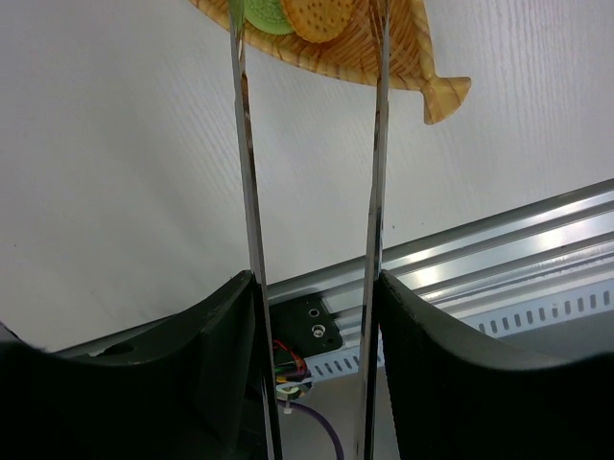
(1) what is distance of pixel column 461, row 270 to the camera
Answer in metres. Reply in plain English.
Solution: Pixel column 461, row 270 has a depth from the camera of 0.333 metres.
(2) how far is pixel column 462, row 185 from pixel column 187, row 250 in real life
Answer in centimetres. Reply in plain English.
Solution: The segment joining pixel column 187, row 250 and pixel column 462, row 185 has a length of 24.2 centimetres.
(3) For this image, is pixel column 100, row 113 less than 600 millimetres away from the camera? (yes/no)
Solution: yes
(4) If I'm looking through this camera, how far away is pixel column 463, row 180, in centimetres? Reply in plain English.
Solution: In this image, the depth of pixel column 463, row 180 is roughly 28.9 centimetres.
